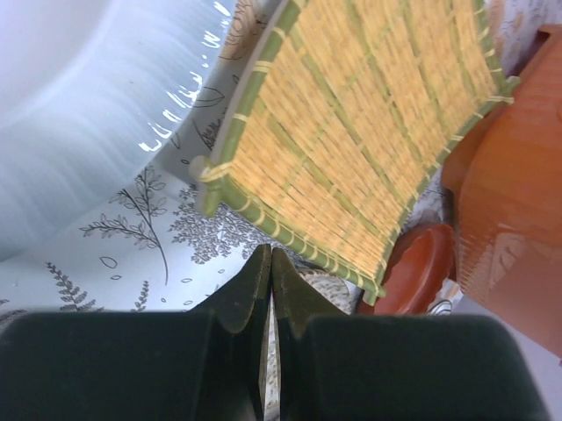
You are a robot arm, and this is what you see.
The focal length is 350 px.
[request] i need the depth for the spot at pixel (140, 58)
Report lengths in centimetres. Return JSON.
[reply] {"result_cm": 8.9}
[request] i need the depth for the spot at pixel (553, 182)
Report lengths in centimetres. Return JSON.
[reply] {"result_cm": 25.8}
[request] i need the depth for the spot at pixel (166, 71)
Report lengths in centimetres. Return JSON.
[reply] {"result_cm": 9.3}
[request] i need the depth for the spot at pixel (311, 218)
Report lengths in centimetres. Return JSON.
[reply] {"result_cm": 20.9}
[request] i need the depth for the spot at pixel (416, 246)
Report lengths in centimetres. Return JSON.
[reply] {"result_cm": 37.4}
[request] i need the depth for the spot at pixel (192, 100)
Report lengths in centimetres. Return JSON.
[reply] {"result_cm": 9.9}
